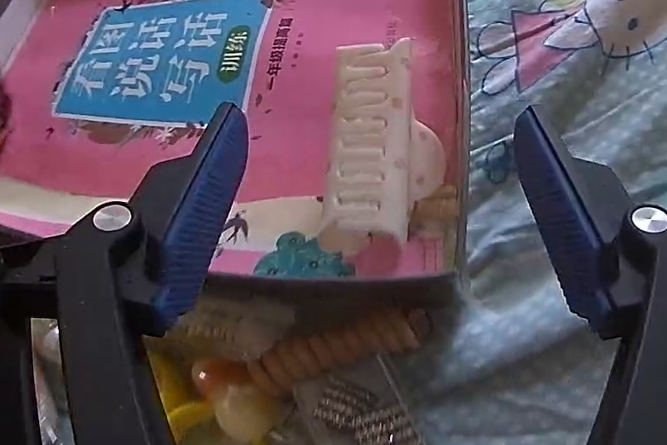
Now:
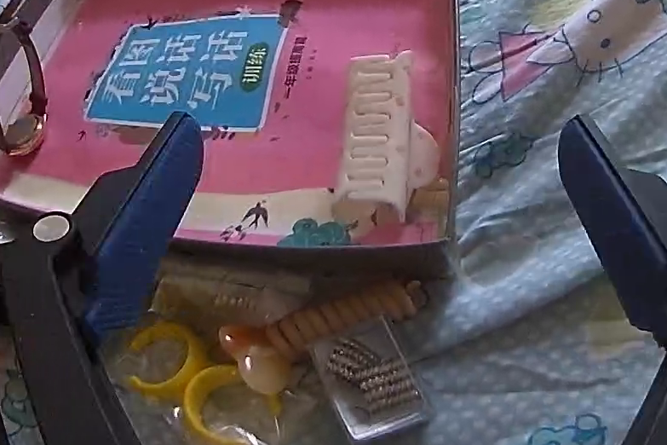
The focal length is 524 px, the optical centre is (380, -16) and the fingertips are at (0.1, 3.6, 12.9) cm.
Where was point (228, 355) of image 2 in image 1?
[203, 394]
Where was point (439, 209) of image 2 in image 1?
[445, 221]
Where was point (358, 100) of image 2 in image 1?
[347, 101]
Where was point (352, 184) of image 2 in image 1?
[340, 206]
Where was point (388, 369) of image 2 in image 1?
[387, 415]
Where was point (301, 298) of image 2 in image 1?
[286, 329]
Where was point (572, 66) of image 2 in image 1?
[596, 51]
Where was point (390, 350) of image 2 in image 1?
[388, 393]
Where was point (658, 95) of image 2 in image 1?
out of view
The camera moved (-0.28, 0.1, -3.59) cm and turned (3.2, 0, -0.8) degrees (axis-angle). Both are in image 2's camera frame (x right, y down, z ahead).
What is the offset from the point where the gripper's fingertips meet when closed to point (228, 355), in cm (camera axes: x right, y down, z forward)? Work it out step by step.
Same point in image 1: (203, 394)
Lens distortion: too large to triangulate
Depth by eye ~ 15.8 cm
Right of the camera ~ -5.8 cm
Down from the camera ~ 14.3 cm
Offset = (right, down, depth) - fingertips = (-5.8, 14.3, 15.8) - (0.1, 3.6, 12.9) = (-5.9, 10.7, 2.9) cm
If I closed now, would that point be between the fingertips? no
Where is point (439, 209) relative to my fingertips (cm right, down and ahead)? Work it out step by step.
Same point in image 1: (445, 221)
Lens distortion: noticeable, but triangulation still works here
With the camera's turn undone = (445, 221) rotated by (-3.2, 0, 0.8) degrees = (443, 258)
Disparity in y = 258 - 209 = 49 px
Pixels from centre = 258 - (-16) = 274 px
Depth = (focal length * move down - pixels from centre * move ahead) / disparity = (524 * 0.1 - 274 * (-3.59)) / 49 = (52.4 - (-983.66)) / 49 = 1036.06 / 49 = 21.1 cm
Right of the camera ~ 2.6 cm
Down from the camera ~ 9.7 cm
Offset = (right, down, depth) - fingertips = (2.6, 9.7, 21.1) - (0.1, 3.6, 12.9) = (2.5, 6.1, 8.2) cm
If I closed now, would that point be between the fingertips? no
